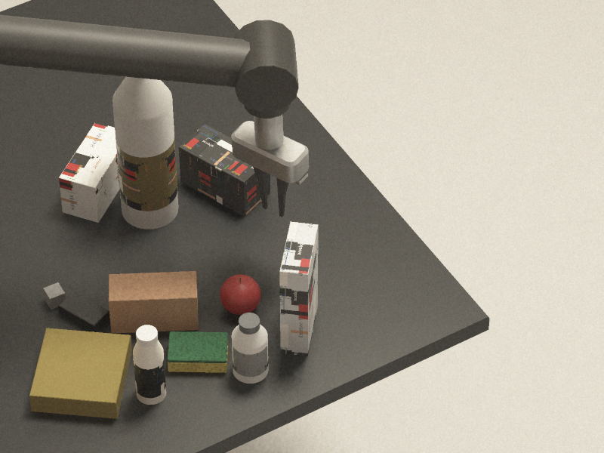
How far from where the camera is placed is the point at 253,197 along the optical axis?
3543 mm

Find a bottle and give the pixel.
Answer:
(149,366)

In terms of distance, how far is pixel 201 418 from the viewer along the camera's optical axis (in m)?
3.277

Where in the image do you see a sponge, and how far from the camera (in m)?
(198, 352), 3.326 m

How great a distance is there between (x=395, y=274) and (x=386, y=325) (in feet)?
0.339

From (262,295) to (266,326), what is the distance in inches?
2.43

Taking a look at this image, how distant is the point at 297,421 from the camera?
4.207 m

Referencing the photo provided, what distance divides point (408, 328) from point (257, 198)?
0.338 m

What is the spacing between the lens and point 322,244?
3510mm

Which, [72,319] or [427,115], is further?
[427,115]

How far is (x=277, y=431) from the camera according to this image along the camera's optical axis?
4.191 metres

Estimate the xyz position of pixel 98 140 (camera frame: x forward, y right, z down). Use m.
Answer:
(3.557, -0.314, -0.133)

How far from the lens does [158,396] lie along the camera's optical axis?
3288 mm

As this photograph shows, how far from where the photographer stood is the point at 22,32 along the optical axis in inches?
122.88

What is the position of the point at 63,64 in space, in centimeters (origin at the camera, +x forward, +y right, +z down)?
(314.2, -32.6, -22.1)

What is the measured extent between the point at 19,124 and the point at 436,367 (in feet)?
3.345

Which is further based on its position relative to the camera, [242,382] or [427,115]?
[427,115]

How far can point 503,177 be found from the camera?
4.638 m

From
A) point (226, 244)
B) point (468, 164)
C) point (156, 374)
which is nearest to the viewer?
point (156, 374)
